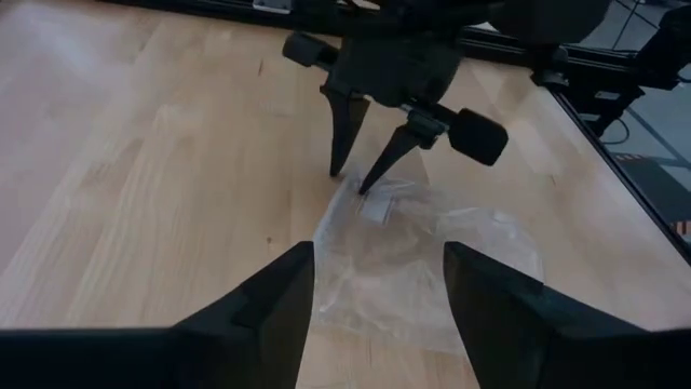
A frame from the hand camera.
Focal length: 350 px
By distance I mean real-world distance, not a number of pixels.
A straight line from the spot at pixel column 226, row 165 to the spot at pixel column 194, row 67 would be 159 millimeters long.
Comparing the spot at pixel column 260, row 27 with the spot at pixel column 321, row 267, the nearer to the camera is the spot at pixel column 321, row 267.
From where the picture was taken, the spot at pixel column 194, row 67 is about 387 millimeters away.
